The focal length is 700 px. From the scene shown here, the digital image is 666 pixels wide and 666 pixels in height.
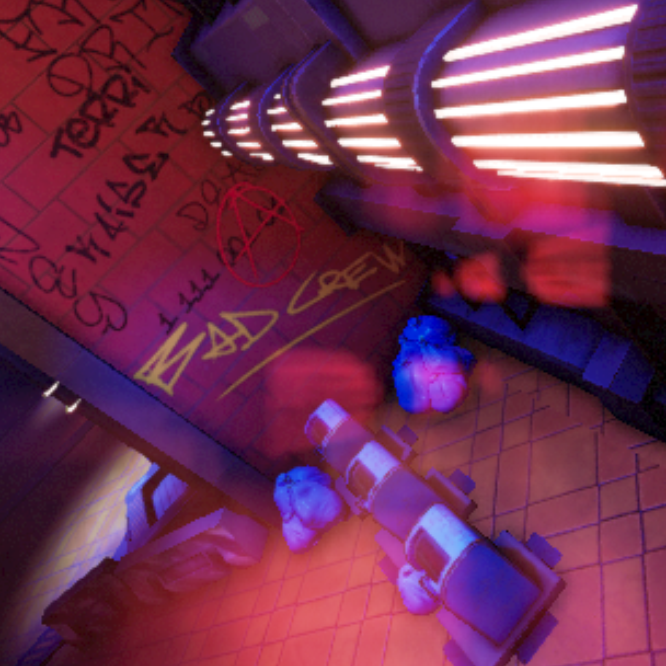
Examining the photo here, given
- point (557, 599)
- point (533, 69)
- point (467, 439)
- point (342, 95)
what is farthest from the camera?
point (467, 439)

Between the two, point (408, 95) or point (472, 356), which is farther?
point (472, 356)

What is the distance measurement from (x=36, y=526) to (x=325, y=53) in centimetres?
1742

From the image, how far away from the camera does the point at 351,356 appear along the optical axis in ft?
35.3

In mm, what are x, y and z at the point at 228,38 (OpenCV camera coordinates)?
(-929, -2856, 7055)

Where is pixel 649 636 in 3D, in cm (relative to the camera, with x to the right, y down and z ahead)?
(267, 255, 551)

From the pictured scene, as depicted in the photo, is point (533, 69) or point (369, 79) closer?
point (533, 69)

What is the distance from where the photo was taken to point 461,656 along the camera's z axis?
22.5 feet

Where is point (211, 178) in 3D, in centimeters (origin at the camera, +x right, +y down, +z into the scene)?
(-147, -202, 955)

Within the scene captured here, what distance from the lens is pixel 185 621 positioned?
11.1 m

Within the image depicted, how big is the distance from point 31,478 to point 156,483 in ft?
29.9

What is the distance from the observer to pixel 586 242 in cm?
453

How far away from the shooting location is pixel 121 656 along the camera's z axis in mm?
11789

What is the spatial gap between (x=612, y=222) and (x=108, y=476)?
15.7 metres

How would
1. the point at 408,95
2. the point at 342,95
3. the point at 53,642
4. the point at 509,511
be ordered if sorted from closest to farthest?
the point at 408,95 < the point at 342,95 < the point at 509,511 < the point at 53,642

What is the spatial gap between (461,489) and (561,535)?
1.74 m

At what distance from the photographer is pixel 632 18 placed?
189 centimetres

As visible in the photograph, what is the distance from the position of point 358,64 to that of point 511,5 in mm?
1713

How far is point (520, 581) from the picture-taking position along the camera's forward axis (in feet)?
20.8

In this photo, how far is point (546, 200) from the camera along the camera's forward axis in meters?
5.19

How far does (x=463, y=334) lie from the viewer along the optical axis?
10674 mm

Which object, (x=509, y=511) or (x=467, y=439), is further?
(x=467, y=439)

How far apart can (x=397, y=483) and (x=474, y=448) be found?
1.51 meters
